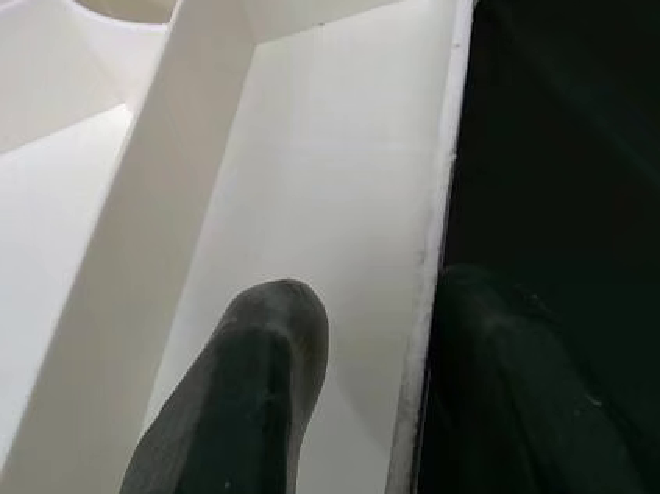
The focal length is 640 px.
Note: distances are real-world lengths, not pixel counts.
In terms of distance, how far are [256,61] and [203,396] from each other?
0.143 m

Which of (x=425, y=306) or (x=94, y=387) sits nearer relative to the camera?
(x=425, y=306)

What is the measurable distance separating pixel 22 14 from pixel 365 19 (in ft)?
0.312

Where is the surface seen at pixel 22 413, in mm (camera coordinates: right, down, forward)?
(-50, 27, 100)

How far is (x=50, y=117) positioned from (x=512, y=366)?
0.165 meters

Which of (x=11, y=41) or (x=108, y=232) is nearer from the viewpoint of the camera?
(x=108, y=232)

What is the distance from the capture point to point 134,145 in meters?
0.137

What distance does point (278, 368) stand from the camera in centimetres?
7.0

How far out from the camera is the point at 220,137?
6.80 inches

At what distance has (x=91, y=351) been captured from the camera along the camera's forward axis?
11.9cm

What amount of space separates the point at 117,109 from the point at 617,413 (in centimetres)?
16.8

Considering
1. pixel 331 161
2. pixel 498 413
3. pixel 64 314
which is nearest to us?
pixel 498 413

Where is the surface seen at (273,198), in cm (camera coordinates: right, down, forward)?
(-1.4, -1.3, 16.3)

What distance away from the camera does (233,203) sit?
0.165 meters

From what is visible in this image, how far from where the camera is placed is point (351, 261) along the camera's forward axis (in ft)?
0.479

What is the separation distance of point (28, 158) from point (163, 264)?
0.072 metres

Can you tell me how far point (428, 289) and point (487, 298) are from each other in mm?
10

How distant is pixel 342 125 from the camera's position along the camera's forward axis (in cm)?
16.9

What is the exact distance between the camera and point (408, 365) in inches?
3.25

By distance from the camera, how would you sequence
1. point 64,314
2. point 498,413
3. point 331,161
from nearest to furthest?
point 498,413 < point 64,314 < point 331,161

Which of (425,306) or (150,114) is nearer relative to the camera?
(425,306)

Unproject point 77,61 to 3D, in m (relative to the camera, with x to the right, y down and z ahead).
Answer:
(-0.073, -0.053, 0.179)

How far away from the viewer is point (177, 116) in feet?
0.506
